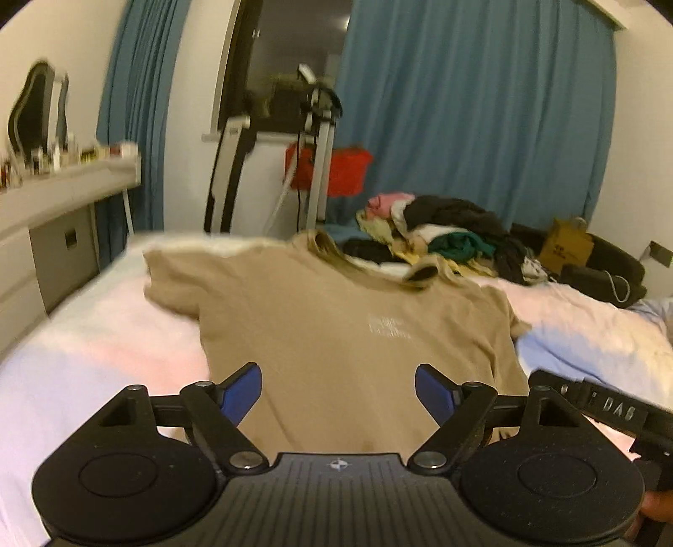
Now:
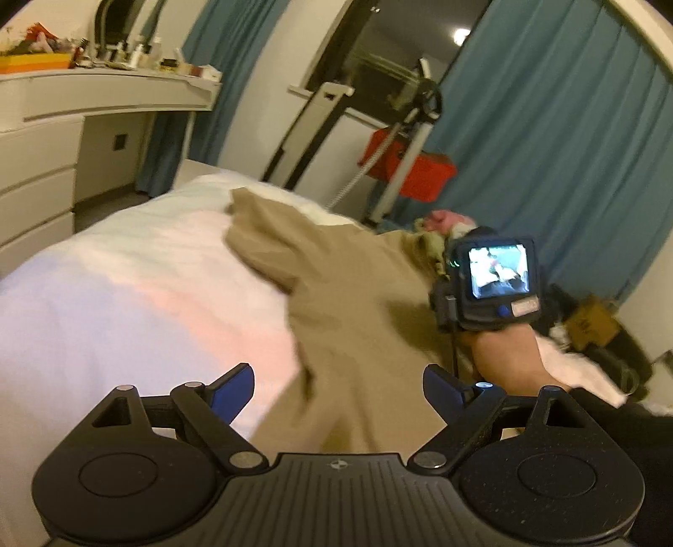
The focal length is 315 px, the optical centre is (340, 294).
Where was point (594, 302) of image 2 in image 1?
[561, 226]
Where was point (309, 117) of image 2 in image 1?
[223, 157]
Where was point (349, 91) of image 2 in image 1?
[247, 122]
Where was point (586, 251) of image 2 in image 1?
[535, 181]
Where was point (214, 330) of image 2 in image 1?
[143, 365]
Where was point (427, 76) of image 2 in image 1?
[310, 80]
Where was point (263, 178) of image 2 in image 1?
[204, 227]
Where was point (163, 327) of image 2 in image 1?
[107, 374]
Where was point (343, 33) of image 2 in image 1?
[234, 66]
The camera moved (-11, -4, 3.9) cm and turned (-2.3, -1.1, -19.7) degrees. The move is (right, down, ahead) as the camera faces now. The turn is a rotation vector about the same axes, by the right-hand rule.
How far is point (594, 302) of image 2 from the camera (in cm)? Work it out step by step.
Match in image 1: (561, 226)
Lens distortion: too large to triangulate
Depth by eye ~ 131.1 cm
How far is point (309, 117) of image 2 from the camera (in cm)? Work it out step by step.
Match in image 1: (223, 157)
Lens distortion: too large to triangulate
Depth by eye ~ 108.3 cm
